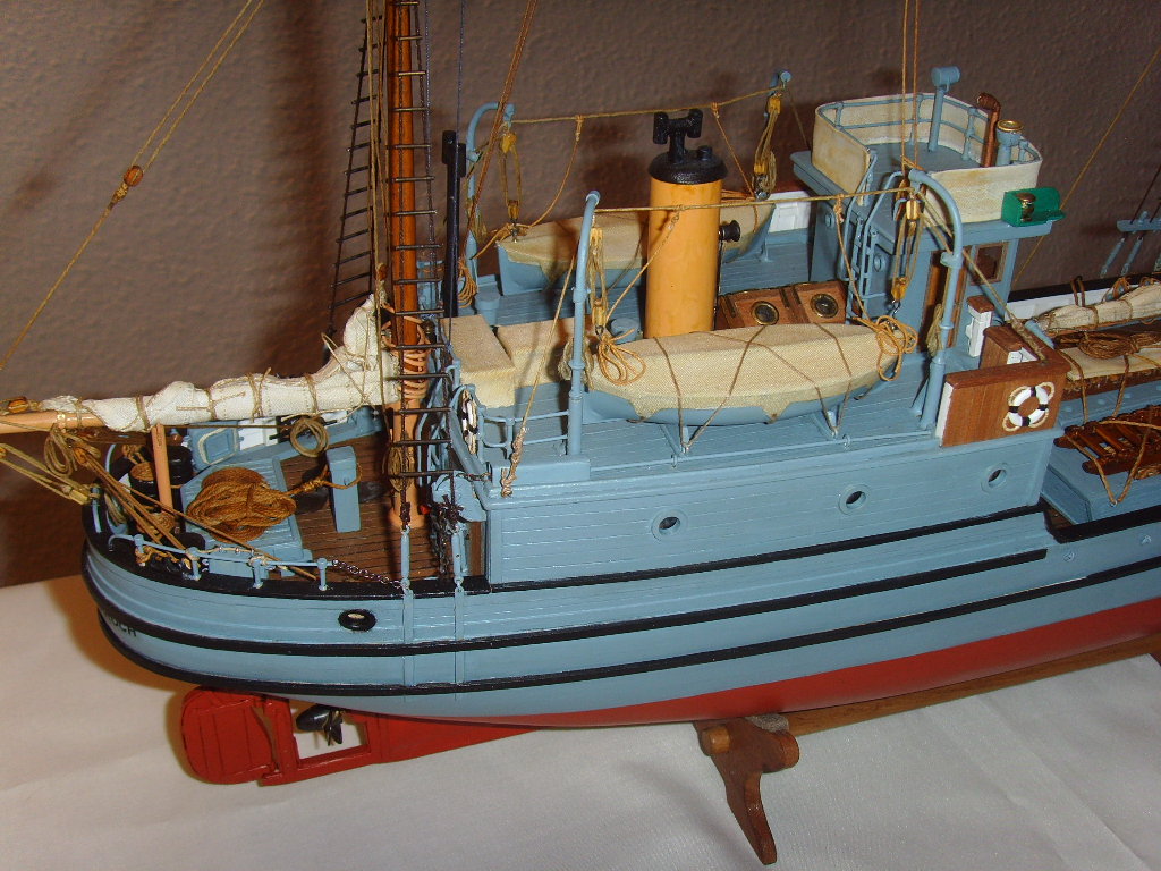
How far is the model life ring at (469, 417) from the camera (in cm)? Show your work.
Edge pixels: (463, 388), (474, 454)
Actual size ≈ 2.3 cm
Size in the image = √((474 - 463)² + (454 - 388)²) = 67 px
Focal length ≈ 1310 px
Distance from the camera = focal length × actual size / size in the image = 1310 × 2.3 / 67 = 45.0 cm
